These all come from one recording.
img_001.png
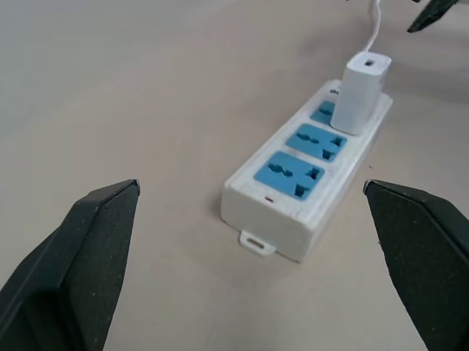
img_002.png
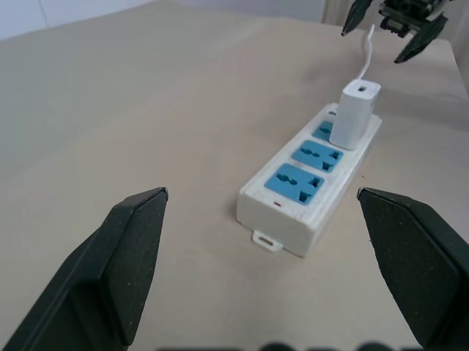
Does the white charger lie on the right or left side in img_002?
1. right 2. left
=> 1
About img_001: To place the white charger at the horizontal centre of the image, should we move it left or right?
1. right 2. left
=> 2
